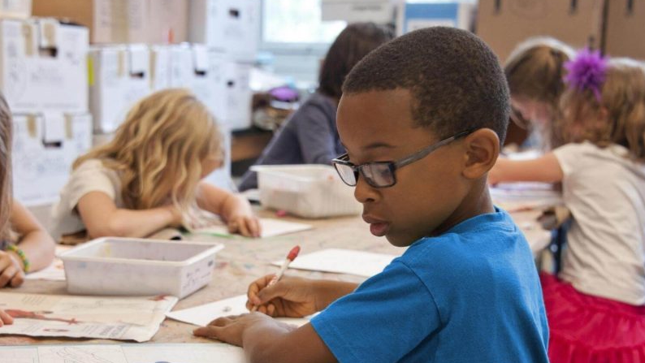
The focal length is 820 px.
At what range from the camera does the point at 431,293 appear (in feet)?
2.63

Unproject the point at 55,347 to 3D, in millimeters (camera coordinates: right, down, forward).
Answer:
(-326, 203, 987)

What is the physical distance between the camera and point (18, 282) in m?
1.30

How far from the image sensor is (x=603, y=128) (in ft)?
7.33

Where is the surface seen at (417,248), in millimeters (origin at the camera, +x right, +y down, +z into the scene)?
(97, 68, 836)

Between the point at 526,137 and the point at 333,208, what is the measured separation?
198 centimetres

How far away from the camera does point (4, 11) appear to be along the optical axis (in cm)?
251

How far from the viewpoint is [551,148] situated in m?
2.47

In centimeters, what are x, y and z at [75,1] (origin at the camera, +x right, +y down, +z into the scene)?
(-94, -69, 308)

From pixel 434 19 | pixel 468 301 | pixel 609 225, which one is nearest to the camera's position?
pixel 468 301

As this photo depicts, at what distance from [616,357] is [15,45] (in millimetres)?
1923

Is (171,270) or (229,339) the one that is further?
(171,270)

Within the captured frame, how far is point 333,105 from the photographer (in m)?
2.73

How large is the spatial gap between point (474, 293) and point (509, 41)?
3250 millimetres

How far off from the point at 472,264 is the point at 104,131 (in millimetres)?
2413

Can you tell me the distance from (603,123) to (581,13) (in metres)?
1.73

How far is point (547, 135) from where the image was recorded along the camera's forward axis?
8.11 ft

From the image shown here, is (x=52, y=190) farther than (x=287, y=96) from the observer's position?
No

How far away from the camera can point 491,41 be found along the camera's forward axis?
3.92 metres

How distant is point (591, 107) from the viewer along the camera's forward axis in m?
2.26

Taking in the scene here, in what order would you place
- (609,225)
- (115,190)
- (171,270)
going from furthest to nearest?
1. (609,225)
2. (115,190)
3. (171,270)

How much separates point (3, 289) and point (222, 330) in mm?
448

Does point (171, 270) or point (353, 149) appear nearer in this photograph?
point (353, 149)
